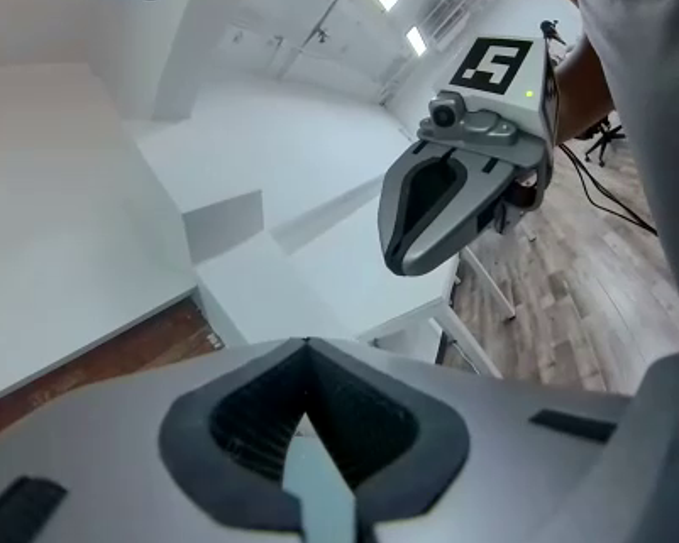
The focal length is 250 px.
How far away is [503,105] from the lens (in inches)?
4.96

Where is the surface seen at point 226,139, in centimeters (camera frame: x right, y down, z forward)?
(-53.7, -61.8, 102.4)

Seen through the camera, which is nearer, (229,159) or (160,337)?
(160,337)

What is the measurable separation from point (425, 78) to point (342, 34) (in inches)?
98.78

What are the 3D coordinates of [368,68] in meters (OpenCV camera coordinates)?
(0.580, -3.327, 3.411)

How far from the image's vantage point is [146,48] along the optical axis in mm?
589

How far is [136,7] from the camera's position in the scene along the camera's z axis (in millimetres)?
494

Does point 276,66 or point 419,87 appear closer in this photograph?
point 276,66

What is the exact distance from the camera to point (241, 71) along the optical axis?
1759mm

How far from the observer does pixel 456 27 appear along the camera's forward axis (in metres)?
3.211

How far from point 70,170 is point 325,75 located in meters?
3.184

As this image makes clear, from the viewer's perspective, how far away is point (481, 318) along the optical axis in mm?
1920

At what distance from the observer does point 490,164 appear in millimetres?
146

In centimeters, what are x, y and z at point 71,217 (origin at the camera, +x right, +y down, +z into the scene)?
(-94.5, -14.4, 60.8)

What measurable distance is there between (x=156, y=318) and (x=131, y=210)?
44.1 cm

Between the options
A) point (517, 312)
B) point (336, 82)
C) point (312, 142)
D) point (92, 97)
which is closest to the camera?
point (92, 97)

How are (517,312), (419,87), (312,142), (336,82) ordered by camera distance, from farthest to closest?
(419,87), (336,82), (312,142), (517,312)

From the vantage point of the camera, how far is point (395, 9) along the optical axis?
7.987ft

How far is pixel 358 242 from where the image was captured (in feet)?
6.202

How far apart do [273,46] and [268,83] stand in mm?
374

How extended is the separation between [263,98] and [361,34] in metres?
2.156

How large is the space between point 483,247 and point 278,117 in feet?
8.584

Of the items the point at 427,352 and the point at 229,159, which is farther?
the point at 427,352
